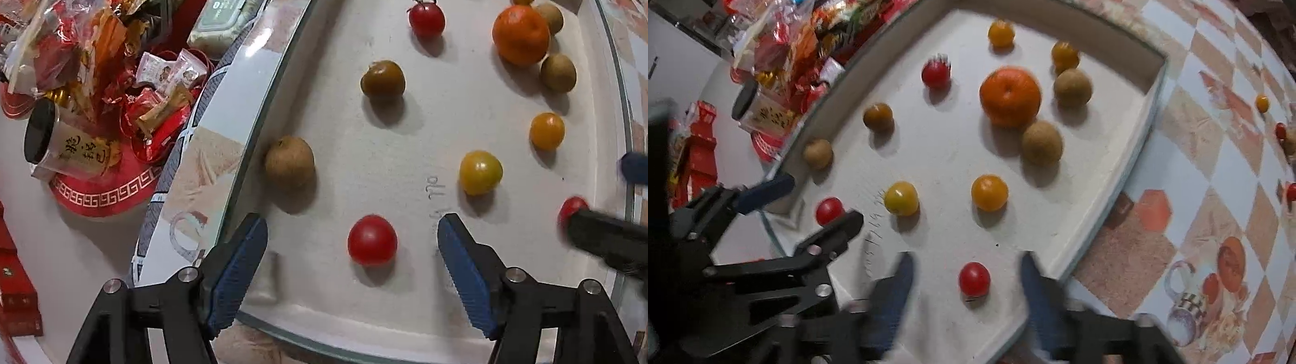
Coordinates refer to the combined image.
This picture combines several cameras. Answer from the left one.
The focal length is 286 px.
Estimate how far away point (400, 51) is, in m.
0.164
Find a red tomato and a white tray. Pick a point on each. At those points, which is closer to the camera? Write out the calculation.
Red tomato: at (372, 240), depth ≈ 11.6 cm
White tray: at (441, 112), depth ≈ 15.1 cm
Comparison: 11.6 < 15.1
Closer: red tomato
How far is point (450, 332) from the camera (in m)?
0.117
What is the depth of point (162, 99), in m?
0.331
